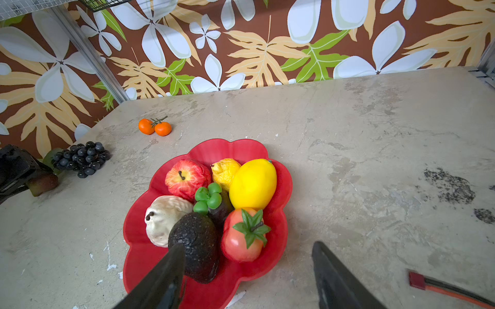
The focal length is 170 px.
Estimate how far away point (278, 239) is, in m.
0.202
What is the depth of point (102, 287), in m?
0.257
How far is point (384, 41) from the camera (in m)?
0.444
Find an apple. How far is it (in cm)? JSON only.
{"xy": [188, 176], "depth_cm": 27.3}
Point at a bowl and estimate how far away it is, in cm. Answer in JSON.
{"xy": [214, 294], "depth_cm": 19.4}
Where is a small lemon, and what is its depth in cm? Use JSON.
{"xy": [253, 185], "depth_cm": 23.6}
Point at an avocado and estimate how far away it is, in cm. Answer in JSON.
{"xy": [193, 232], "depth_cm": 19.6}
